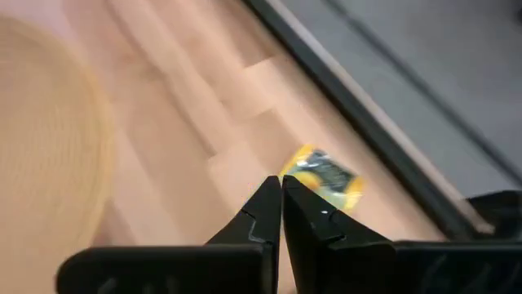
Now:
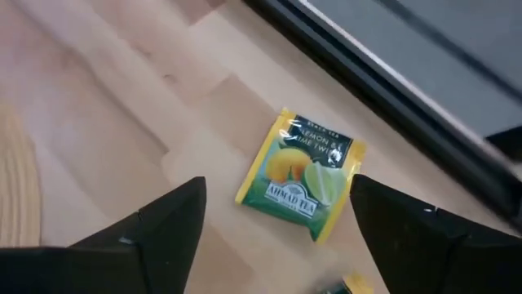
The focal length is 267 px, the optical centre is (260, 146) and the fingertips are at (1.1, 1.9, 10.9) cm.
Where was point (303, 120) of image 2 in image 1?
[320, 155]
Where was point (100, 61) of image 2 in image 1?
[176, 79]
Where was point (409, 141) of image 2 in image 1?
[395, 183]
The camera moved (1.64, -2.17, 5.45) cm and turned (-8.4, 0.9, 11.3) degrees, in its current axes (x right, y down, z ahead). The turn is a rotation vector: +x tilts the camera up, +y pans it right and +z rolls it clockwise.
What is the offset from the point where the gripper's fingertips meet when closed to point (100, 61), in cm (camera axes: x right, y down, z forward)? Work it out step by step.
In image 1: (176, 79)
Lens distortion: small
Corrected for the turn = (176, 79) rotated by (8.4, -0.9, -11.3) degrees = (151, 55)
Disparity in x = 151 - 100 = 51 px
Pixels from centre = 151 - 260 = -109 px
Depth = (focal length * move right - pixels from centre * move ahead) / disparity = (267 * 1.64 - (-109) * 5.45) / 51 = (437.88 - (-594.05)) / 51 = 1031.93 / 51 = 20.2 cm
Right of the camera: about -12.3 cm
Down from the camera: about -6.5 cm
From the fingertips = (right, down, depth) - fingertips = (-12.3, -6.5, 20.2) - (1.1, 1.9, 10.9) = (-13.4, -8.4, 9.3) cm
Would closing now pinch that exact spot? no
